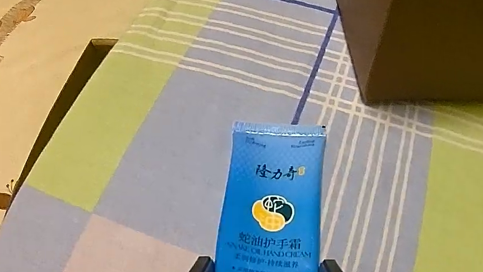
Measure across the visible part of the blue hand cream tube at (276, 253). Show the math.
Physical size ≈ 4.0 cm
Opposite edges: (215, 250), (318, 256)
Apparent size = sqrt((318 - 215)^2 + (256 - 250)^2) = 103 px
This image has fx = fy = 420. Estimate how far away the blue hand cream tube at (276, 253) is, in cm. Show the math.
Depth = focal length * physical size / apparent size = 420 * 4.0 / 103 = 16.3 cm
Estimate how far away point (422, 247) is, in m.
0.180
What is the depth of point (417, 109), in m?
0.219
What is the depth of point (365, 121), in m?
0.214
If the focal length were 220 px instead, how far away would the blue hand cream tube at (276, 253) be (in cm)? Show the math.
Depth = focal length * physical size / apparent size = 220 * 4.0 / 103 = 8.5 cm
